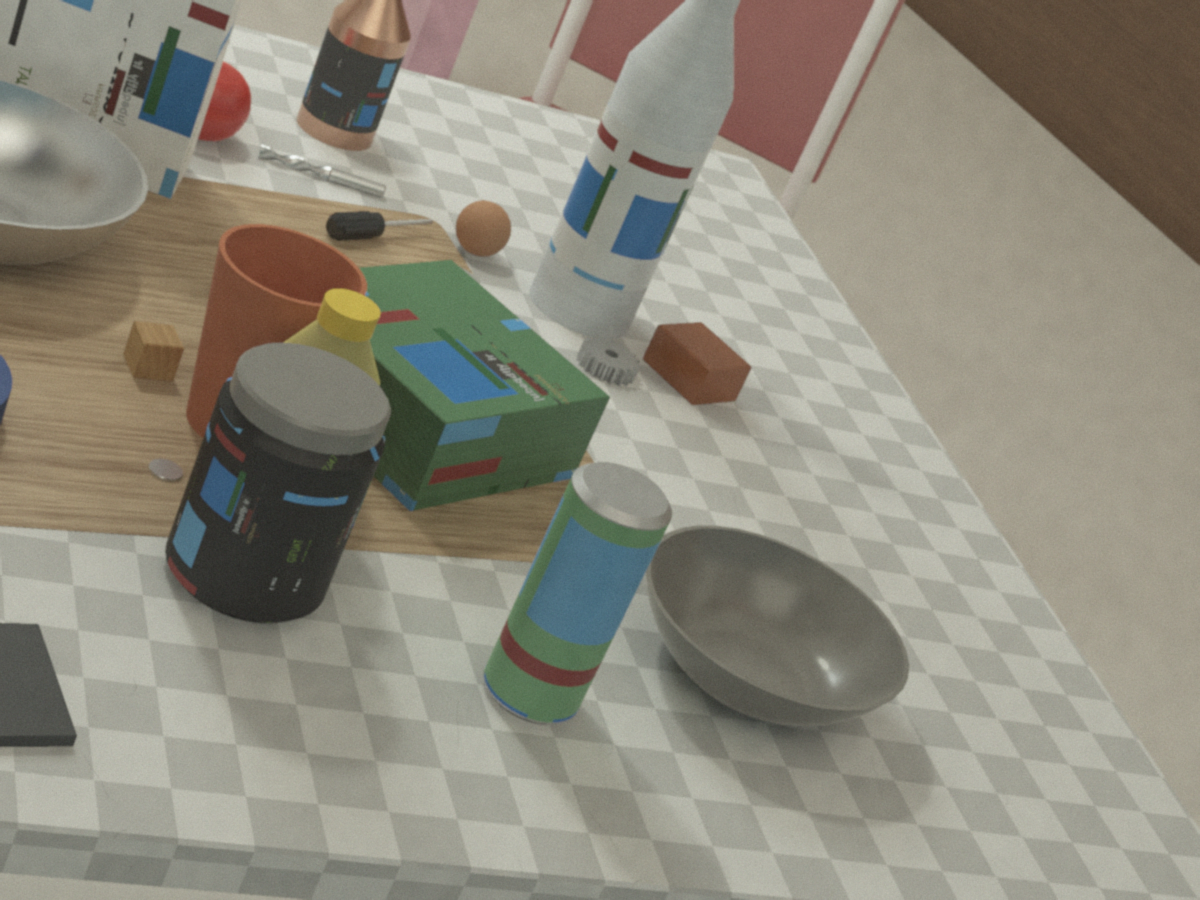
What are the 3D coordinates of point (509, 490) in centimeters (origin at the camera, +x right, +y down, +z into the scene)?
(-5.4, 2.4, 128.1)

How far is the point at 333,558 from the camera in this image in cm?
107.9

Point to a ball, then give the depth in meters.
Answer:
(483, 228), 1.512 meters

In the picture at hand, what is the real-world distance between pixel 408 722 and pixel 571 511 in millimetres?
132

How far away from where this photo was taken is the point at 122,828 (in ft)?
3.037

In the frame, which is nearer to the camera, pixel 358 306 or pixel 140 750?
pixel 140 750

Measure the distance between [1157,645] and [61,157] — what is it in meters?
2.452

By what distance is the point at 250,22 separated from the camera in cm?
414.5

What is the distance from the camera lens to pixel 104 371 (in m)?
1.222

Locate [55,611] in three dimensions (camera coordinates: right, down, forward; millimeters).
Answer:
(-259, 77, 1030)

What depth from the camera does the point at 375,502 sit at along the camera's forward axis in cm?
121.7

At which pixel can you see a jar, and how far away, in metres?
(278, 483), 1.032 metres

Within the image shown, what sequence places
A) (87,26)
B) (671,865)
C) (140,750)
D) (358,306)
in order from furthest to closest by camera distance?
(87,26) → (358,306) → (671,865) → (140,750)

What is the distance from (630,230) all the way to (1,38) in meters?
0.426

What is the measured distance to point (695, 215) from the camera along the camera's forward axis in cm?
176.4

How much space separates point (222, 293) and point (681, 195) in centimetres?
40.6

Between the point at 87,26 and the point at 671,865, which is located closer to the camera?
the point at 671,865

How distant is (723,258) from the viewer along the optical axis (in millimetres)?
1710

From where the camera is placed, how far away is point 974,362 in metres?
4.114
